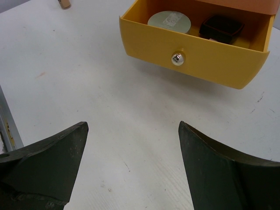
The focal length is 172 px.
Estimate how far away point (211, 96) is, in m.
0.39
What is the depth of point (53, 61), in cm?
48.7
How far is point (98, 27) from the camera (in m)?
0.55
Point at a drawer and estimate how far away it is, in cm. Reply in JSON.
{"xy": [192, 65], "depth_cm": 27.8}
